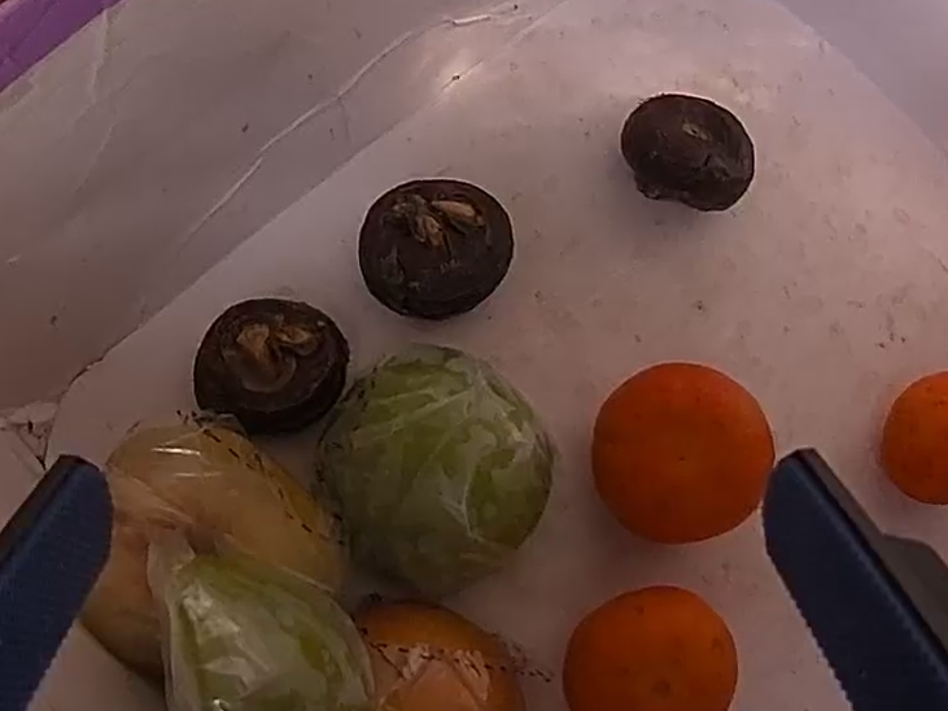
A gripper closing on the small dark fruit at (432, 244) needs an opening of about 0.042 metres.
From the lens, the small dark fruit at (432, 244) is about 0.210 metres away.
